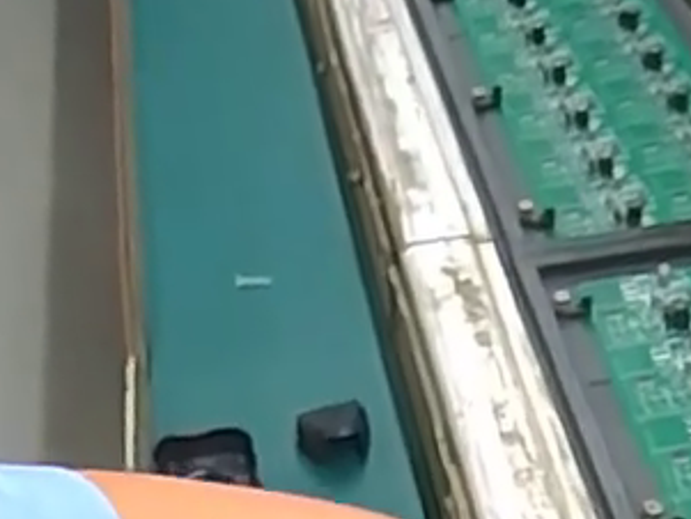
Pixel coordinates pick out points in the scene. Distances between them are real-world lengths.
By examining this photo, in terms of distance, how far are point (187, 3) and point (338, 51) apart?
1.719 ft

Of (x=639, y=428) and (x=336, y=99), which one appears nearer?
(x=639, y=428)

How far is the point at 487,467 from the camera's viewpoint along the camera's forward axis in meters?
0.600

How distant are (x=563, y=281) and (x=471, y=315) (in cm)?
5.9

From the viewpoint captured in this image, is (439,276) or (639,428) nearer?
(639,428)

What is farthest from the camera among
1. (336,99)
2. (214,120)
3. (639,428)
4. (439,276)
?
(214,120)

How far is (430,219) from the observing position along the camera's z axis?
745 mm

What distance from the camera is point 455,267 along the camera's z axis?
2.311ft

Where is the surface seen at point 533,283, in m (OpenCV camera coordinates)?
(0.098, 0.013, 0.701)

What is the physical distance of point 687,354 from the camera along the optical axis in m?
0.654

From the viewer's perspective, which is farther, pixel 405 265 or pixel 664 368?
pixel 405 265

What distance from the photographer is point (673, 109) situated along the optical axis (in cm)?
81.2

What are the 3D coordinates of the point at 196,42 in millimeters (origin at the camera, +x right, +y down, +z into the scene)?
(-157, -229, 1436)

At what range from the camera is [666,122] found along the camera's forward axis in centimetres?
80.2

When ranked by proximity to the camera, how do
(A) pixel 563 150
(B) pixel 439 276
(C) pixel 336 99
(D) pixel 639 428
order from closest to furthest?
1. (D) pixel 639 428
2. (B) pixel 439 276
3. (A) pixel 563 150
4. (C) pixel 336 99

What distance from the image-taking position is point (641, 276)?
696mm

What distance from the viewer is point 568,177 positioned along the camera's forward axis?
30.23 inches

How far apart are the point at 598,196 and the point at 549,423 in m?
0.185

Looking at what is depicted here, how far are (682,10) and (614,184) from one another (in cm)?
18.6

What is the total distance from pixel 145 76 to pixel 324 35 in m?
0.587

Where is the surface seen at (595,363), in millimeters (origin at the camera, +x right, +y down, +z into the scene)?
(123, 51, 659)

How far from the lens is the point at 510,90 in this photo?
0.840 m
